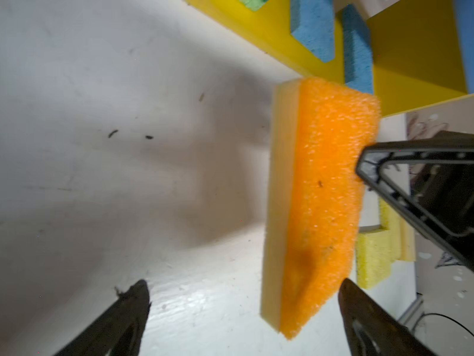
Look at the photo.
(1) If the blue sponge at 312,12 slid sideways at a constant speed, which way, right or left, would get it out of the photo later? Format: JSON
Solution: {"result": "left"}
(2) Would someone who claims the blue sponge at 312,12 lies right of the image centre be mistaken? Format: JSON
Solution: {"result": "no"}
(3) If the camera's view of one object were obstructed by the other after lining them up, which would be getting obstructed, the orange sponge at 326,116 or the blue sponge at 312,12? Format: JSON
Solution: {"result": "the blue sponge"}
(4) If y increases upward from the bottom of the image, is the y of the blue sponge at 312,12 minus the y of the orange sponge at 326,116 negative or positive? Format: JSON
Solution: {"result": "positive"}
